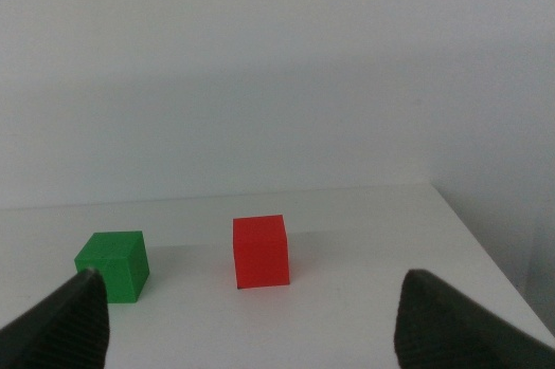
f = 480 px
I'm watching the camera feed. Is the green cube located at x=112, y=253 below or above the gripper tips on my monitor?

Above

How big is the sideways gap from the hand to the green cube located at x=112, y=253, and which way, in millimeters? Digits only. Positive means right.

-111

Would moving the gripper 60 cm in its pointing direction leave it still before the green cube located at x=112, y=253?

No

